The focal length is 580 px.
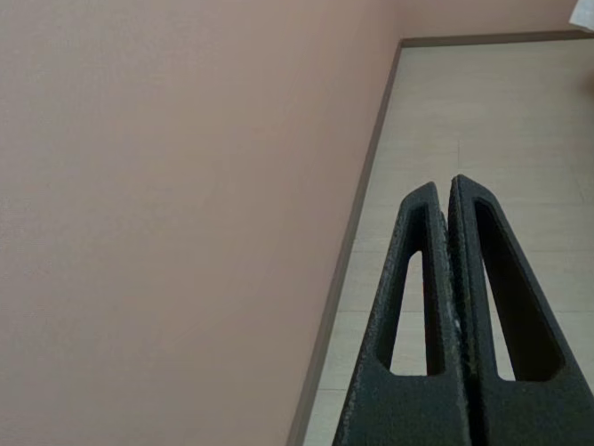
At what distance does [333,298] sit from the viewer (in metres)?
1.17

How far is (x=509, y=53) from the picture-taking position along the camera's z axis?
2.40m

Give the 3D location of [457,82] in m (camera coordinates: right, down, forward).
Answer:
(0.628, -0.547, 2.191)

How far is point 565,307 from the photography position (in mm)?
1057

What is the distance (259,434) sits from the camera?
776 mm

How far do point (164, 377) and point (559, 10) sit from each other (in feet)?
8.28

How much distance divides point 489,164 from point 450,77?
0.78 m

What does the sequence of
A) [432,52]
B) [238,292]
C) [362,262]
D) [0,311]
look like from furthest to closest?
[432,52] > [362,262] > [238,292] > [0,311]

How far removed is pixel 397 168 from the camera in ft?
5.42

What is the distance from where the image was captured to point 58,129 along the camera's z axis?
42.5 cm

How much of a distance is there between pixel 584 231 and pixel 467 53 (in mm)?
1449

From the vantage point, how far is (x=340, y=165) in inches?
51.28

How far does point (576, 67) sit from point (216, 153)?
196.8cm

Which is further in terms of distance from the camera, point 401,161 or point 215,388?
point 401,161

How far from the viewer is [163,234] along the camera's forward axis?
0.56 m

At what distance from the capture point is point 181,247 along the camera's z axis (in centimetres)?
58.9

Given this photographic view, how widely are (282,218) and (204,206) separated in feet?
0.89

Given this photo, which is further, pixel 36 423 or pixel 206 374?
pixel 206 374

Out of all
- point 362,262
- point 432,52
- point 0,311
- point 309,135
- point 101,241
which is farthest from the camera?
point 432,52

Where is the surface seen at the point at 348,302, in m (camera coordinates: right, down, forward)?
(0.110, 0.163, 1.193)

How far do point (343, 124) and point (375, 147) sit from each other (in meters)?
0.49

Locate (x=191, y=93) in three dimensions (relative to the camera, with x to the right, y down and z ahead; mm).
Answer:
(-103, -132, 617)

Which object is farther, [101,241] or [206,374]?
[206,374]
